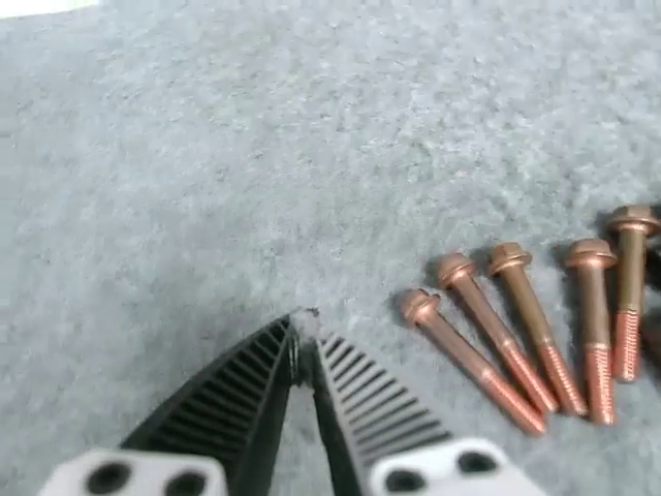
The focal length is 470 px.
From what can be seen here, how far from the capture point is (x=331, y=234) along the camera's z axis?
249mm

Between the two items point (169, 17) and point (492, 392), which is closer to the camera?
point (492, 392)

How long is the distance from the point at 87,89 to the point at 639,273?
412 mm

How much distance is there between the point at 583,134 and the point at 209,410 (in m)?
0.226

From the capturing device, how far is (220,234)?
0.894 feet

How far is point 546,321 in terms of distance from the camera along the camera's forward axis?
191mm

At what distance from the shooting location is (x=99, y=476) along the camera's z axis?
0.071 meters

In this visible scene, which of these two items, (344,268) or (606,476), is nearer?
(606,476)

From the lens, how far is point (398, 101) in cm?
28.2

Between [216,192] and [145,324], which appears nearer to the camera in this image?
[145,324]

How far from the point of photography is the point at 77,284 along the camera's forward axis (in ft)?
0.937

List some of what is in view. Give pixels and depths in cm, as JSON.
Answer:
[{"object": "bolts", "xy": [536, 330], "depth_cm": 18.9}]

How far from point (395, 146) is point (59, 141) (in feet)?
0.886

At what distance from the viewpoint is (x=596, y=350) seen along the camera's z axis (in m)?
0.181

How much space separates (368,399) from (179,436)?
3.6cm

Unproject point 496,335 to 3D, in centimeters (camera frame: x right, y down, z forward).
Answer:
(6.8, 3.6, 19.2)

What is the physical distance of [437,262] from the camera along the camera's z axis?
0.731 feet

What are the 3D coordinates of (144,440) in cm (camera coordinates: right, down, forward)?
(-3.3, 3.4, 8.2)
